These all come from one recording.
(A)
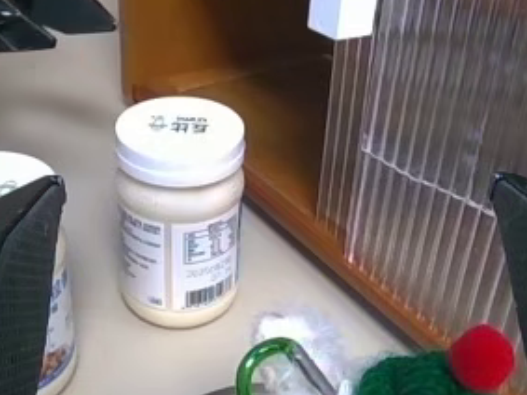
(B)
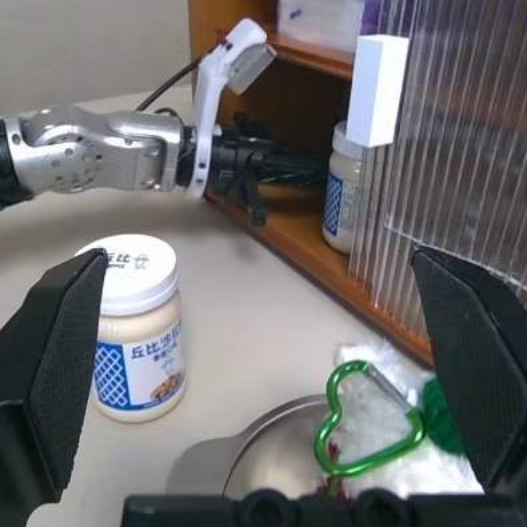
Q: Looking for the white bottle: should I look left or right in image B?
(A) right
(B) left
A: (B)
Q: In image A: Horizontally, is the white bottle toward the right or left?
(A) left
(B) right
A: (A)
